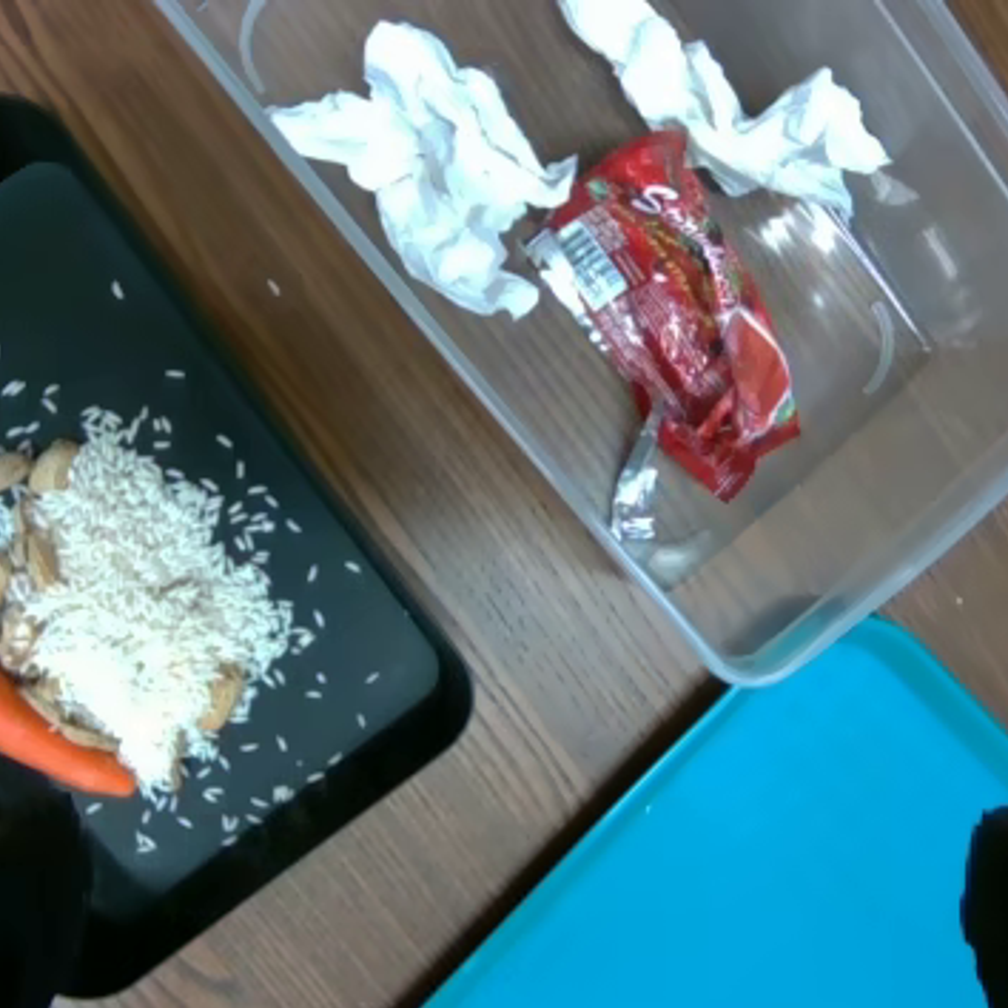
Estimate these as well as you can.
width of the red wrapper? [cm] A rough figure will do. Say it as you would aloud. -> Six centimetres.
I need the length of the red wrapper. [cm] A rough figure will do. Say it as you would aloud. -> Thirteen centimetres.
